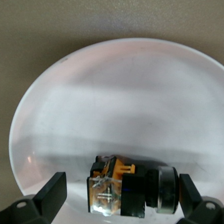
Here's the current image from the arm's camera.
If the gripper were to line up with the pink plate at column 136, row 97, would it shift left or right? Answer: Right
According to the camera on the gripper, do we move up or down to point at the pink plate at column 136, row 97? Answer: Up
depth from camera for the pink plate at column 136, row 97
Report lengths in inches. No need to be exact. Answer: Approximately 6 in
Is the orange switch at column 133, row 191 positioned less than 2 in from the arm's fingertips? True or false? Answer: True
